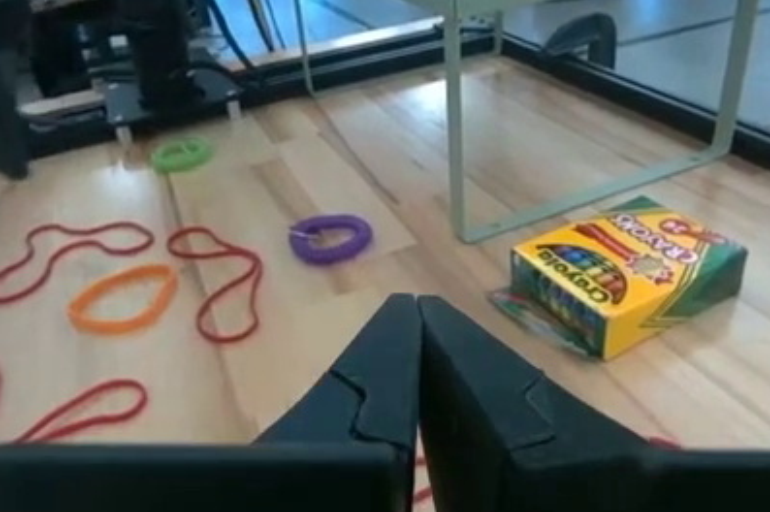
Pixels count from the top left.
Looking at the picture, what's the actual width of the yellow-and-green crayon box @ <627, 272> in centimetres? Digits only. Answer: 10.0
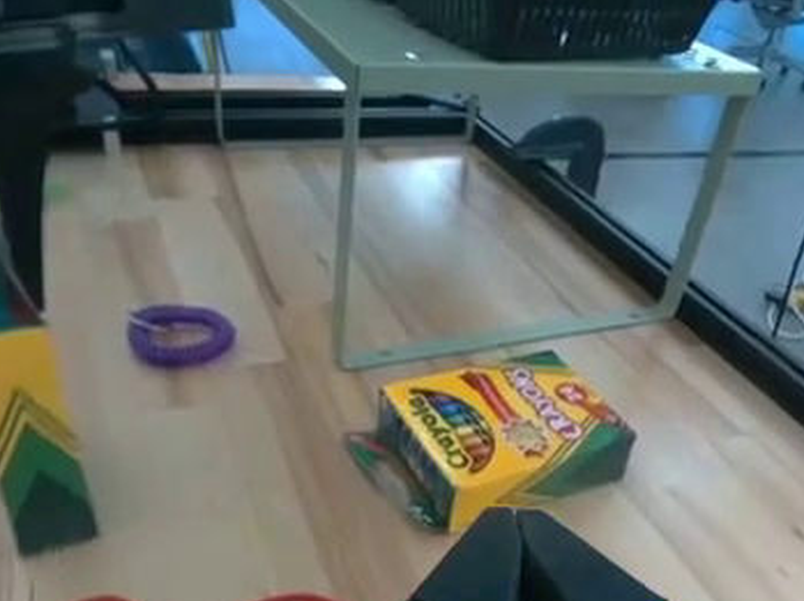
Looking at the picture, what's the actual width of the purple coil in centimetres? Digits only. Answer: 5.3
